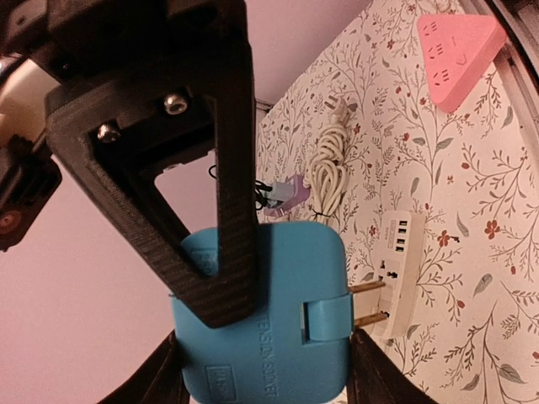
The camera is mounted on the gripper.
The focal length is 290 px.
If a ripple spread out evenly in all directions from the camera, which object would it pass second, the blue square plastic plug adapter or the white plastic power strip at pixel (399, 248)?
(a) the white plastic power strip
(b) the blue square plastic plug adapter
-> (a)
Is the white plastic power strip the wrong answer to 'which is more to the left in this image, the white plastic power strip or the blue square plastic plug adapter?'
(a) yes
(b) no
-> (a)
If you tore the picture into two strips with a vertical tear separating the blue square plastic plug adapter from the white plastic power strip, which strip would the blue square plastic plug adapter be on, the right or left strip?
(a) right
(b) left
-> (b)
